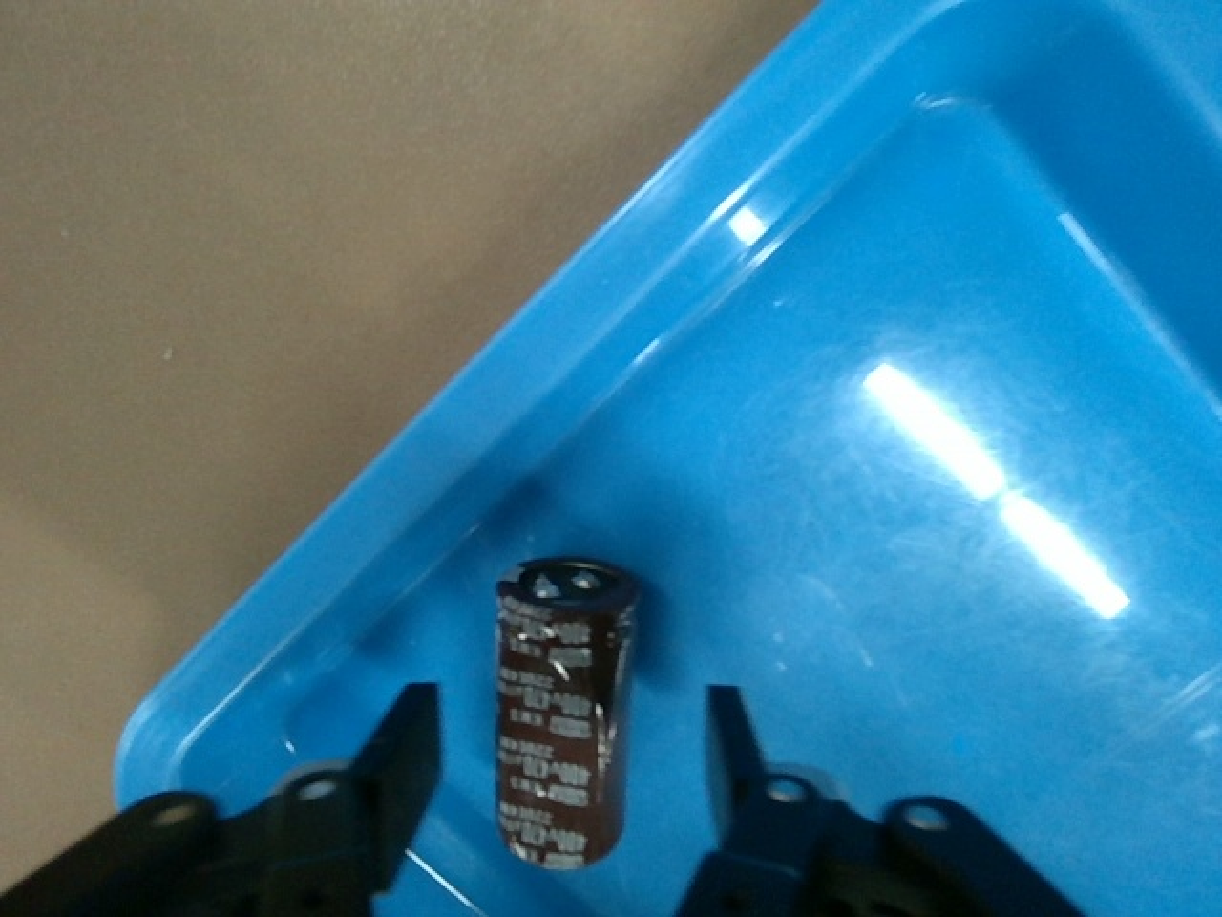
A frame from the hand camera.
> what length is the electrolytic capacitor
roughly 6.5 centimeters
> What gripper opening do I need for the electrolytic capacitor?
roughly 2.5 centimeters
> please estimate depth for the electrolytic capacitor
roughly 14.2 centimeters
